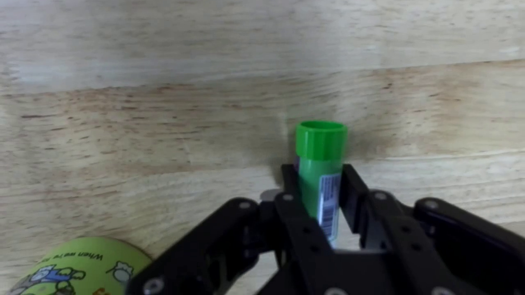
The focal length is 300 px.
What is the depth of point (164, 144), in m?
0.17
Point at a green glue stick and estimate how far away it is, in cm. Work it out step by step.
Location: (321, 135)
Edge pixels: (299, 180), (339, 184)
Size in pixels = √((339 - 299)² + (184 - 180)²) = 40 px
Actual size ≈ 2.1 cm
Depth = focal length × actual size / size in pixels = 300 × 2.1 / 40 = 15.8 cm
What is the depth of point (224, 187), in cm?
17.9
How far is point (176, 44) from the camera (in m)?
0.15
